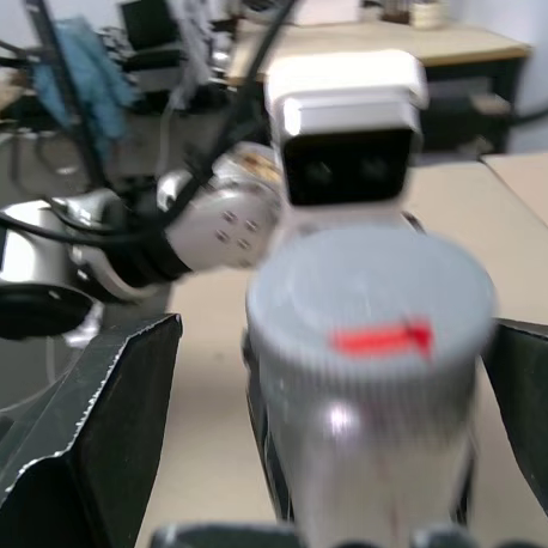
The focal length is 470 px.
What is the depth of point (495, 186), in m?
0.594
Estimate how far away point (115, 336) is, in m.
0.078
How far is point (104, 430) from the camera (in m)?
0.064
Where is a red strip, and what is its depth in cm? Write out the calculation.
Pixel: (388, 340)
Endpoints: (332, 337), (432, 339)
Apparent size = √((432 − 332)² + (339 − 337)²) = 100 px
Real size ≈ 1.8 cm
Depth = focal length × real size ÷ apparent size = 470 × 1.8 ÷ 100 = 8.5 cm
